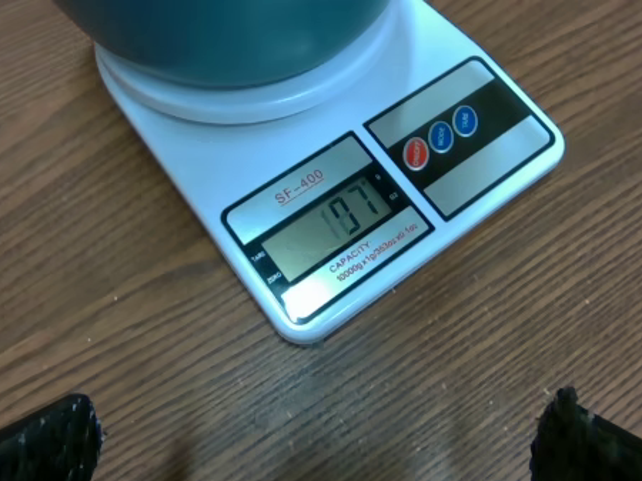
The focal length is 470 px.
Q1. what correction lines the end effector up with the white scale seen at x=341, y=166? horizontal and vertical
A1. Right 1 centimetre, up 2 centimetres.

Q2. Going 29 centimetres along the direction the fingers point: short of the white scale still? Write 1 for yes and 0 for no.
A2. 0

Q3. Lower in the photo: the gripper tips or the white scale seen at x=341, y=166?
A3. The gripper tips are lower in the photo.

